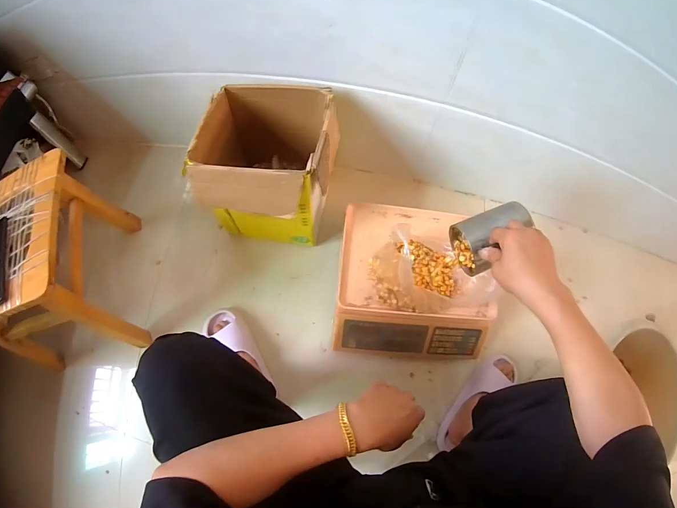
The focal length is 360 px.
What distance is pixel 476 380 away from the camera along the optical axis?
0.708m

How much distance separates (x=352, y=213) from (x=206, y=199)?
0.984 feet

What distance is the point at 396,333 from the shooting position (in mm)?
706

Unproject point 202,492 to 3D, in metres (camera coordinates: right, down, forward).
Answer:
(-0.120, 0.204, 0.240)

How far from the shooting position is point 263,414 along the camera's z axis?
34.7 cm

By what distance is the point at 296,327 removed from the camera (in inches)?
30.62

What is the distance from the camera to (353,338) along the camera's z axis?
2.347 feet

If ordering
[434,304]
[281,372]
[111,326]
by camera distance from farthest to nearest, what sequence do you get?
[281,372] → [434,304] → [111,326]

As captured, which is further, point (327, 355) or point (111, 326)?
point (327, 355)

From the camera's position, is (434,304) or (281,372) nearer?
(434,304)

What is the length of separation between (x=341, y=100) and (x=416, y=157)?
25.1 cm

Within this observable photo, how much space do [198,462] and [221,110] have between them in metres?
0.628

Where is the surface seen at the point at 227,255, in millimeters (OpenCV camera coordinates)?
(-269, 2, 832)

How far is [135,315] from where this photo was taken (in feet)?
2.512

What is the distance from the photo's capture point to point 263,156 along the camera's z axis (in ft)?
2.749

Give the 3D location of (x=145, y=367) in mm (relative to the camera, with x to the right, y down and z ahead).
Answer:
(-197, 112, 309)

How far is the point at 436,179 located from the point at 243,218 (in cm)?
50.1

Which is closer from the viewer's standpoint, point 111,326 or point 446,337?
point 111,326

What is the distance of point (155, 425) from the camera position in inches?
11.45

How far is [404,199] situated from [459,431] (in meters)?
0.615

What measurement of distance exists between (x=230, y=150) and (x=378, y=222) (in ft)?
1.259

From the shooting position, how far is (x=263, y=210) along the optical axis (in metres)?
0.621

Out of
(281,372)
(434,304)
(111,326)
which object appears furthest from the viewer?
(281,372)
